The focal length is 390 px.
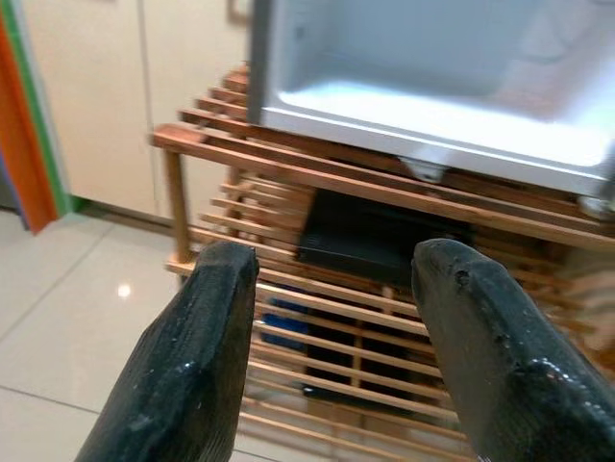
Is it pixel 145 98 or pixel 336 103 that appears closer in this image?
pixel 336 103

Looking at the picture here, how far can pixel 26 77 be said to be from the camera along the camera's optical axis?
91.0cm

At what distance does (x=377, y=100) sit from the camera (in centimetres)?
47.2

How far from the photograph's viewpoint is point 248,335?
0.087 meters

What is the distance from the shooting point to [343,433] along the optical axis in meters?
0.802

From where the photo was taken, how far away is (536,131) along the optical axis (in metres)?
0.468

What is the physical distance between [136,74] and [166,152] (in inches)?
23.91

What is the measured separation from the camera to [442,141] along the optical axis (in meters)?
0.400

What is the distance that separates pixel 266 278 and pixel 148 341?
447mm

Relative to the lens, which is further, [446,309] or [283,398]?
[283,398]

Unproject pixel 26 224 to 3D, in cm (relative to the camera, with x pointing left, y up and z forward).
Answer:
(77.3, 0.3, 106.3)

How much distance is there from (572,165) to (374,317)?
0.276m

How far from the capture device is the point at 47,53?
905mm

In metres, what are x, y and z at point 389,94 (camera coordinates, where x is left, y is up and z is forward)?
(-0.105, 0.170, 0.505)

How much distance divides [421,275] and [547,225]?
0.348 metres

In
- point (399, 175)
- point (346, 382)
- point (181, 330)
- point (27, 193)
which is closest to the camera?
point (181, 330)

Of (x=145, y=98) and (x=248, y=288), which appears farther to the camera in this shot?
(x=145, y=98)

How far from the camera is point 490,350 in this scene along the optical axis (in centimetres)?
6.4

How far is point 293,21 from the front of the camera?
0.371 metres

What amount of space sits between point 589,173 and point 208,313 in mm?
450

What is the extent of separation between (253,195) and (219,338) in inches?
23.33

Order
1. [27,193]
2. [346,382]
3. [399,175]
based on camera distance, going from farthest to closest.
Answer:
1. [27,193]
2. [346,382]
3. [399,175]

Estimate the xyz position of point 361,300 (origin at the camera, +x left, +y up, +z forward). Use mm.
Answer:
(-68, -95, 494)
